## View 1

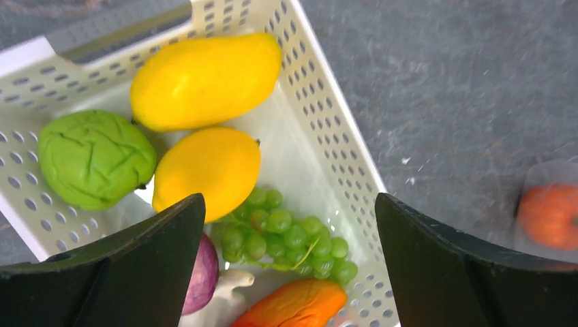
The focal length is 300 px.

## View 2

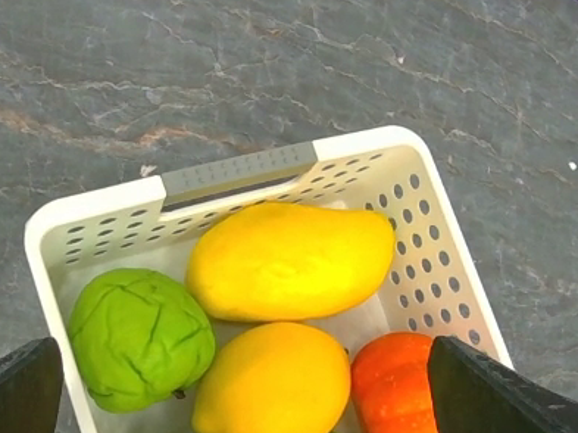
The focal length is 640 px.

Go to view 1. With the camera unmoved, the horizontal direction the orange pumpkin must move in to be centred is left.
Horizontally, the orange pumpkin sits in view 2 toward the right.
